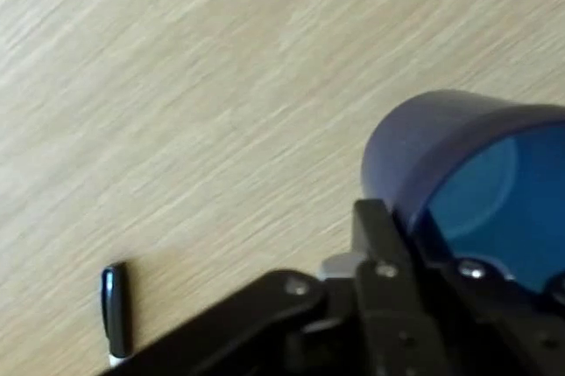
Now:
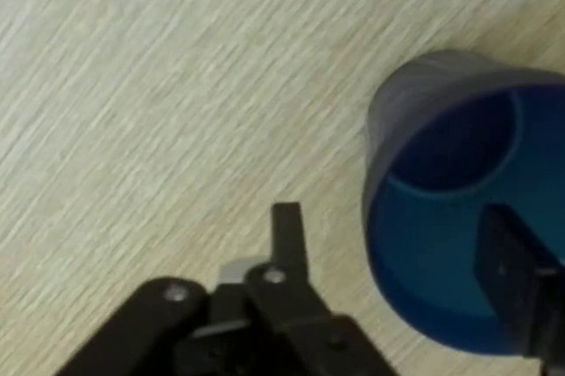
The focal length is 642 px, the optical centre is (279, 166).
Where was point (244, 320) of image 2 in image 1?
on the gripper
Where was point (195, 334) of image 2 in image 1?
on the gripper
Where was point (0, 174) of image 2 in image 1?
[240, 248]
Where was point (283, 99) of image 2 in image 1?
hidden
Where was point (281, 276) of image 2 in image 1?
on the gripper
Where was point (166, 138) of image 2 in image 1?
hidden
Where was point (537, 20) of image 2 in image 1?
out of view
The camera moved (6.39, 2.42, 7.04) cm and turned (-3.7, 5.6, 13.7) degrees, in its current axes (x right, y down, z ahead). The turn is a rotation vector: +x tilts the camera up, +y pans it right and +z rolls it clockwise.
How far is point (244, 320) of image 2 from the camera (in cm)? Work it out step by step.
In image 1: it moves with the camera, so can't triangulate
Estimated depth ≈ 11.9 cm
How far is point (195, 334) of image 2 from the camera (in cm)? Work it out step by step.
In image 1: it moves with the camera, so can't triangulate
Estimated depth ≈ 11.3 cm
